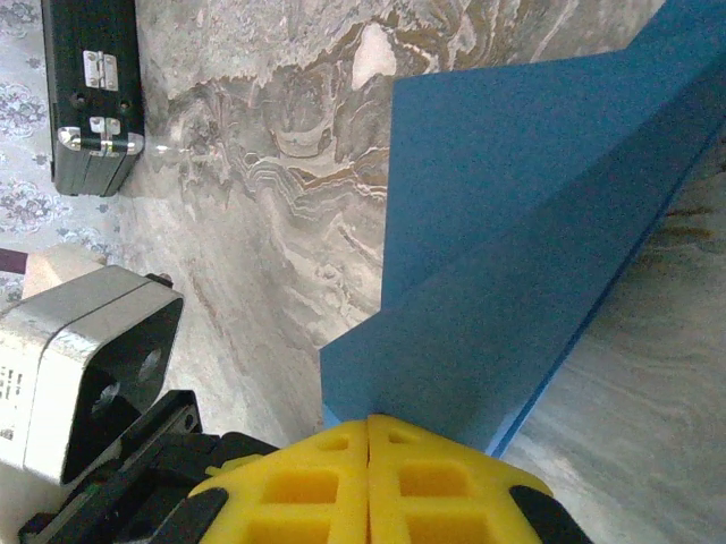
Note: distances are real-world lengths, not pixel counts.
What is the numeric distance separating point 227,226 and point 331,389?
163mm

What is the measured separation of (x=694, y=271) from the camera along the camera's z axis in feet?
0.228

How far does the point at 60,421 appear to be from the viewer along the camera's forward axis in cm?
9.5

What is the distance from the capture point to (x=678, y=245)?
0.071 m

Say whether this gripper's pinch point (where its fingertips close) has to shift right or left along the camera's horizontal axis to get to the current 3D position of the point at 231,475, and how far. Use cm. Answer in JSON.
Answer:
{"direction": "left", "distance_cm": 2.2}

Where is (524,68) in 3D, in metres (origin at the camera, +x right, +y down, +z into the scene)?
(0.030, -0.039, 0.083)

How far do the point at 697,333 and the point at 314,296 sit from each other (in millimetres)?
121

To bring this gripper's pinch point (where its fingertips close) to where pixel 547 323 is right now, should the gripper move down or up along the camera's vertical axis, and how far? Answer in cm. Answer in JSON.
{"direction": "up", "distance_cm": 2.7}

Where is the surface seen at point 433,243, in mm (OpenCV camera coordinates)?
(16, -7, 103)

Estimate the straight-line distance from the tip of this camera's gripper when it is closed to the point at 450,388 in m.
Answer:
0.025

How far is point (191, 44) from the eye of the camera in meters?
0.274

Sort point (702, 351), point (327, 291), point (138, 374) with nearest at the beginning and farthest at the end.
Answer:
point (702, 351) → point (138, 374) → point (327, 291)

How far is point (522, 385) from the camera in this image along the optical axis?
3.14 inches

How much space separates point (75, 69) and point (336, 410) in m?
0.406

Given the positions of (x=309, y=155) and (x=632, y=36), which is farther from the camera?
(x=309, y=155)

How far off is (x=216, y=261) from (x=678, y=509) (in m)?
0.237

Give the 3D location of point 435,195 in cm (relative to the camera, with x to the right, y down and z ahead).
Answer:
(1.6, -1.8, 10.1)

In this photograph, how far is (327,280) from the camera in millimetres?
160

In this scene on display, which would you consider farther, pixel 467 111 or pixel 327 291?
pixel 327 291

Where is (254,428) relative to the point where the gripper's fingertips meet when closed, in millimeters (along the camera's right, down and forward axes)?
(-57, 45, 132)

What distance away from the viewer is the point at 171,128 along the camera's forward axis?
32.2cm

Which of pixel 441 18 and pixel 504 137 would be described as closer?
pixel 504 137

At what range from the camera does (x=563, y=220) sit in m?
0.073

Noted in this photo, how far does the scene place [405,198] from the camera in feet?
0.360

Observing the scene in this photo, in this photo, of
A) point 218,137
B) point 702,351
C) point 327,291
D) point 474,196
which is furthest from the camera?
point 218,137

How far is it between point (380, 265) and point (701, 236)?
0.081 m
